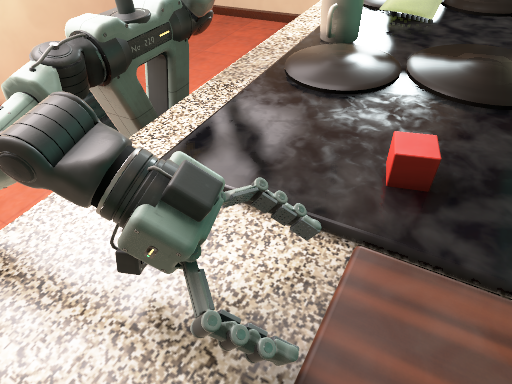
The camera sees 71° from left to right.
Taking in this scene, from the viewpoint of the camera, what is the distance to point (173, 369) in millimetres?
305

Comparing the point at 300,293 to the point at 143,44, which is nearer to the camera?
the point at 300,293

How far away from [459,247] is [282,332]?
0.201m

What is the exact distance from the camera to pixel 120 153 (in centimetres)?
26.5

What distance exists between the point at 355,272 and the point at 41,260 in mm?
342

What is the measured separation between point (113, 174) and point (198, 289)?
0.344 ft

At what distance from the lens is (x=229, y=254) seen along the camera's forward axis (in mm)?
394

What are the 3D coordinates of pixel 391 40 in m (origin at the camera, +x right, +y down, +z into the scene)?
(0.303, -0.338, 0.796)

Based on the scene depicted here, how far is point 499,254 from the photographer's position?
0.356 m

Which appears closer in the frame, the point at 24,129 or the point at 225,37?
the point at 24,129

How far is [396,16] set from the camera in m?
0.917

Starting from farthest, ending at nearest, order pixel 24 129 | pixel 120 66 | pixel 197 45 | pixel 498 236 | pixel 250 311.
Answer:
pixel 197 45
pixel 120 66
pixel 498 236
pixel 250 311
pixel 24 129

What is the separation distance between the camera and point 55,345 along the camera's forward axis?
0.326 metres

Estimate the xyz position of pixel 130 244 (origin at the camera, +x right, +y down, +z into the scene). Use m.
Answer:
(-0.094, 0.040, 0.268)

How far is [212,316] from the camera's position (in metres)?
0.254

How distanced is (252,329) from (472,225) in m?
0.274

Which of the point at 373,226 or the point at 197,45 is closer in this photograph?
the point at 373,226

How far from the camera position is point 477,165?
46.0cm

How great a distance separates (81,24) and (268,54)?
39.4 centimetres

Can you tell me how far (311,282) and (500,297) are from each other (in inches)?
6.73

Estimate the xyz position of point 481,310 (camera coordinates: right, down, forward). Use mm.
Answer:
(200, 105, 316)

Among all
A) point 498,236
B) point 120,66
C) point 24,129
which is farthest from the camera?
point 120,66

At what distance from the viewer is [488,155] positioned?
47.5 cm
